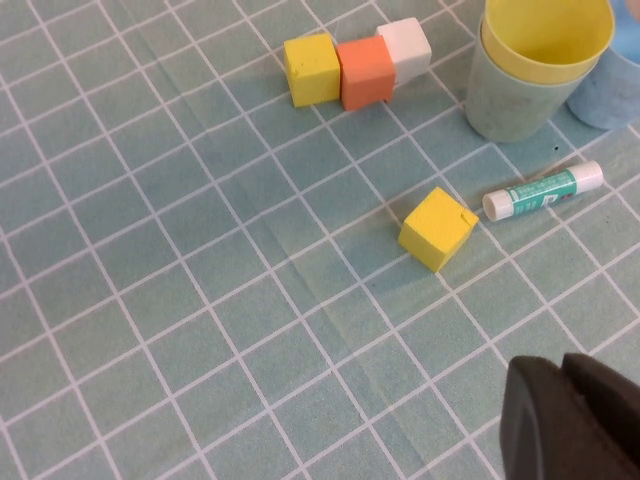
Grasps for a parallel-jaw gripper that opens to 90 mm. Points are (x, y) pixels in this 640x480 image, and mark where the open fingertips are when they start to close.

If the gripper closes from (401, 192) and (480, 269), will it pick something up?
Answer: Yes

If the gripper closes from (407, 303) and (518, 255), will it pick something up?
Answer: No

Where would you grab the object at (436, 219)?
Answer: [[401, 209], [466, 263]]

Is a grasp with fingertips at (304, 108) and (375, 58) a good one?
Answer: No

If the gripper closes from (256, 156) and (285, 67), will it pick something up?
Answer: No

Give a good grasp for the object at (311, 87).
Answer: [[333, 130], [337, 34]]

